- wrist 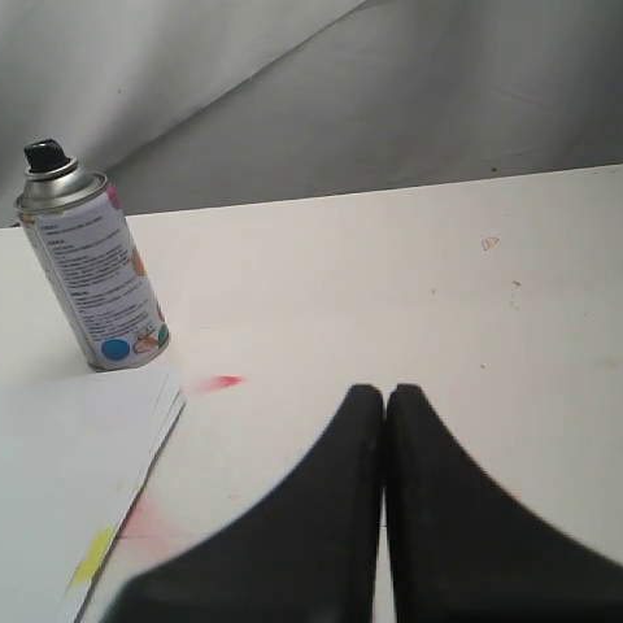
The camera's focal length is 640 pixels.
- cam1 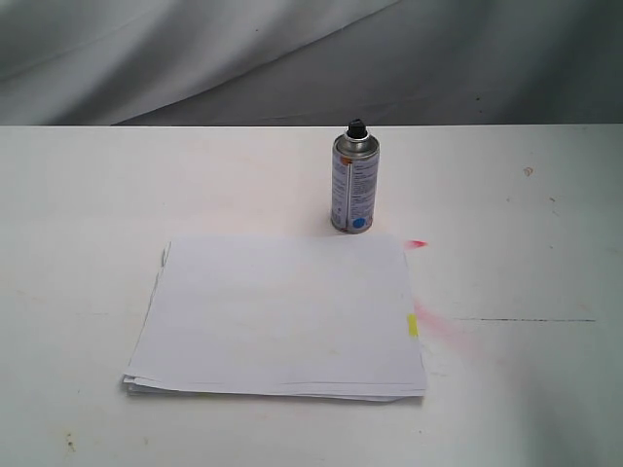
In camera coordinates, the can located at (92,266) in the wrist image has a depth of 16.5 in.
